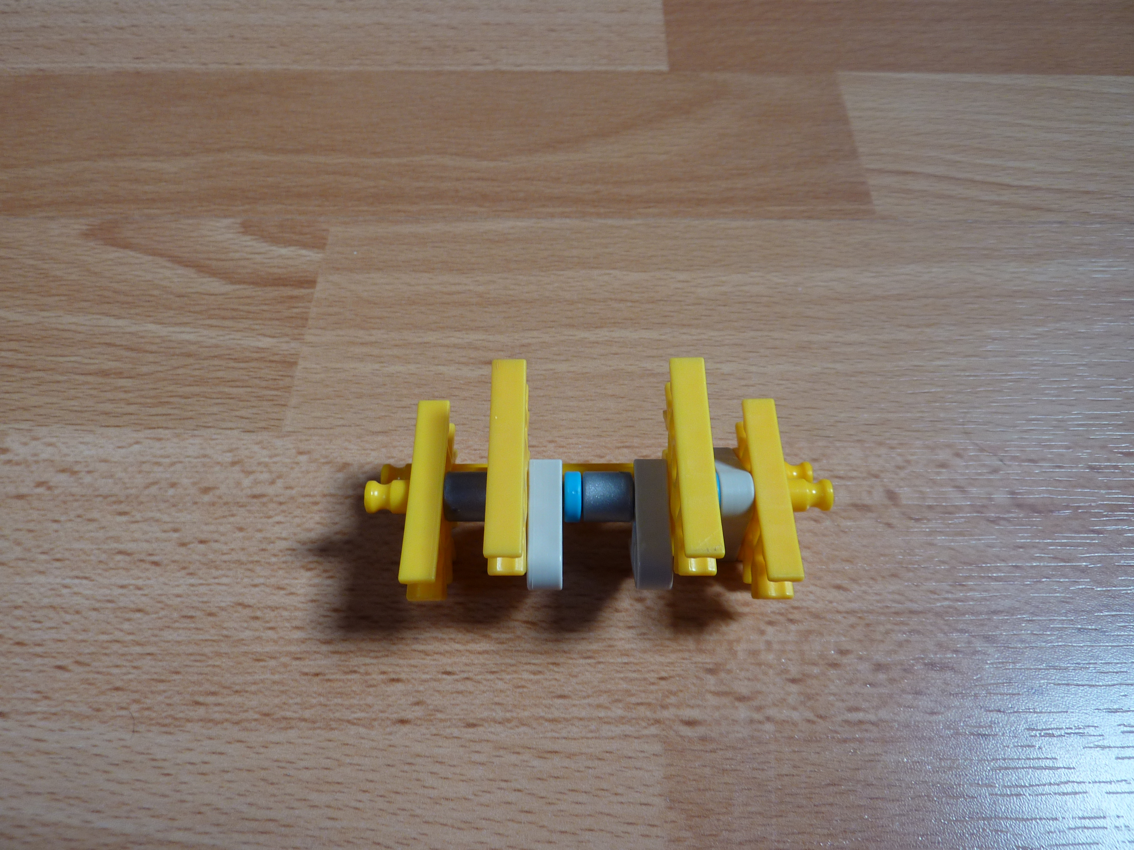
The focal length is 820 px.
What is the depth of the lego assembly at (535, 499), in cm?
15.0
